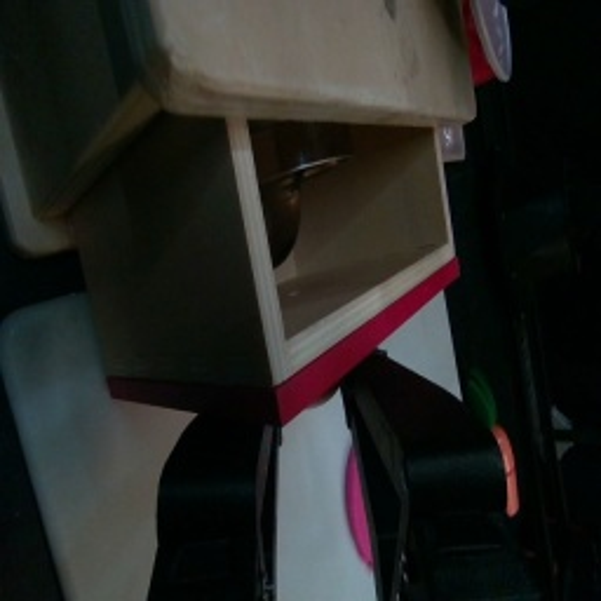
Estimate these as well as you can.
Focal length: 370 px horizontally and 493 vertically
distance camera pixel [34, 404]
The depth is 12 cm.
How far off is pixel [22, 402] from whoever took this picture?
The camera is 12 cm from pixel [22, 402].
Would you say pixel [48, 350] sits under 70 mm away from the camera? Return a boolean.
false
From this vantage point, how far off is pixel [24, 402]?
Around 12 cm.
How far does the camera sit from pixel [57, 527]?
About 12 cm.
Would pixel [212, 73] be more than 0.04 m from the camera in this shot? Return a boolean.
true
